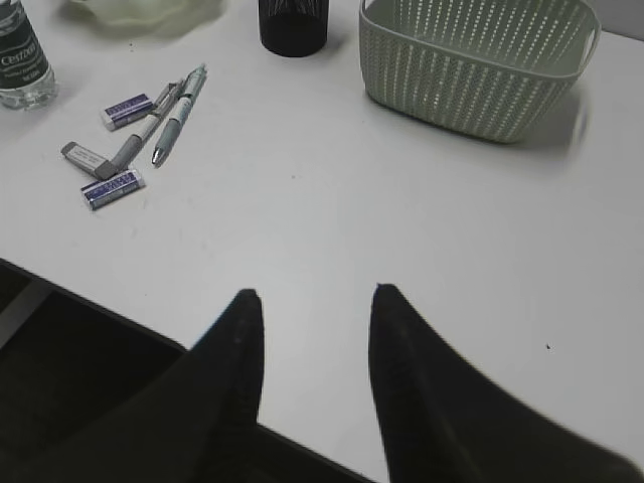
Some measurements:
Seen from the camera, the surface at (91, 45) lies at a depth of 0.54 metres.
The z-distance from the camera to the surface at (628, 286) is 0.39 metres.
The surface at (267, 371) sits 0.34 metres from the camera.
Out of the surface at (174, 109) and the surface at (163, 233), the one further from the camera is the surface at (174, 109).
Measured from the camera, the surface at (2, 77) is 0.45 metres away.
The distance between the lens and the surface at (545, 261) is 0.40 metres.
